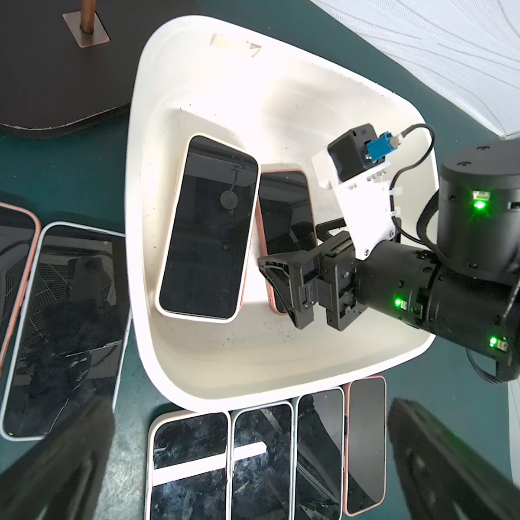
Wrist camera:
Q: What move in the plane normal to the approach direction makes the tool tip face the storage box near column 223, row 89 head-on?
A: 2.7 cm to the left, then 9.1 cm up
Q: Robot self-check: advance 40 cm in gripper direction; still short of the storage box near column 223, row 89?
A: no
